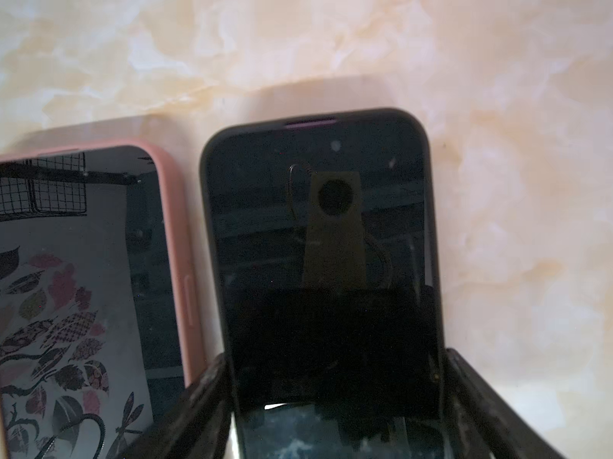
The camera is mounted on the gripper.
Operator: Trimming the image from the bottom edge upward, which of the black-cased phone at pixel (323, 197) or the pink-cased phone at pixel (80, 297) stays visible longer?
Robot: the black-cased phone
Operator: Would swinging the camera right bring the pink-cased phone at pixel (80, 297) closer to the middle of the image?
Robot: no
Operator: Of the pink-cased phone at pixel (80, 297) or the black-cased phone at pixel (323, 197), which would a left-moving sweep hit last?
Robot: the pink-cased phone
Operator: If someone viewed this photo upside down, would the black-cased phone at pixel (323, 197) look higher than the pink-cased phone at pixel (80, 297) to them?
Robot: no
